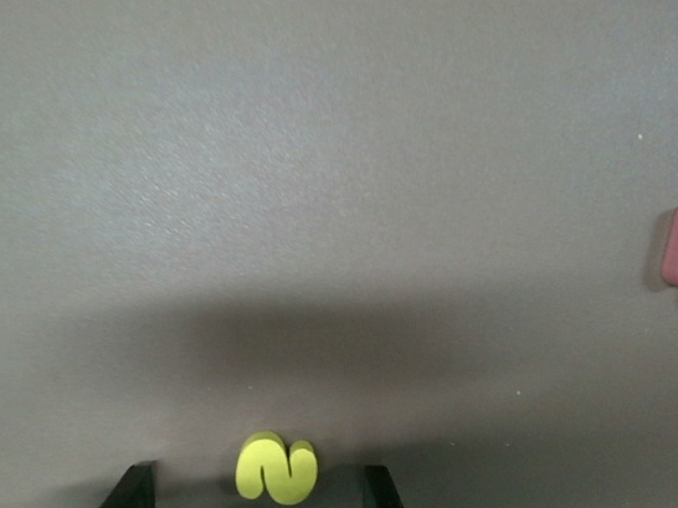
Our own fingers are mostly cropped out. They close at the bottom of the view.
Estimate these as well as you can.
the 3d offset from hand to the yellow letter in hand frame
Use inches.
0.1 in to the right, then 0.5 in up, then 0.5 in back
